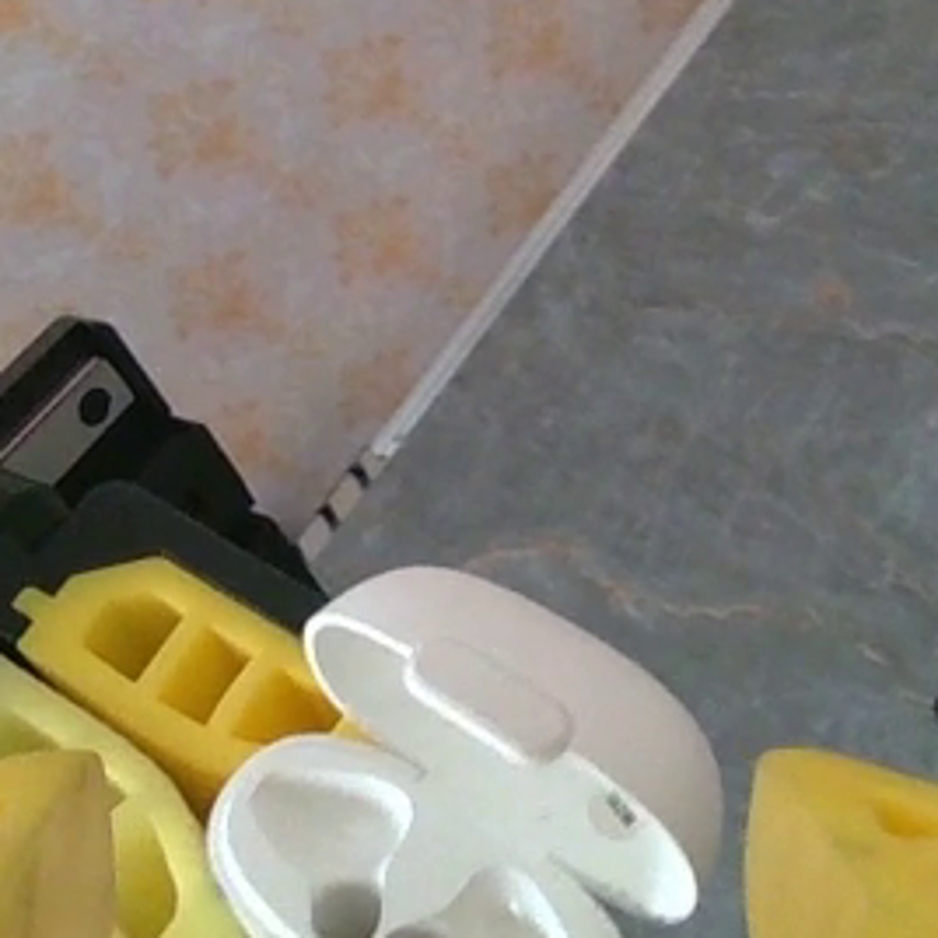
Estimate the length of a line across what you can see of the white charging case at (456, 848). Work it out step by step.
Physical size ≈ 3.8 cm
Endpoints: (263, 749), (619, 931)
Size in pixels = √((619 - 263)² + (931 - 749)²) = 400 px
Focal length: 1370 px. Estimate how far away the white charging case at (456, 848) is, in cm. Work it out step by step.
Distance from the camera = focal length · physical size / size in pixels = 1370 · 3.8 / 400 = 13.0 cm
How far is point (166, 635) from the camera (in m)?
0.172
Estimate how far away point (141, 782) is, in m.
0.153
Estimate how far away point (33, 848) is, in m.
0.076
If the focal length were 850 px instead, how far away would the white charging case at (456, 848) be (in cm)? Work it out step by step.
Distance from the camera = focal length · physical size / size in pixels = 850 · 3.8 / 400 = 8.1 cm
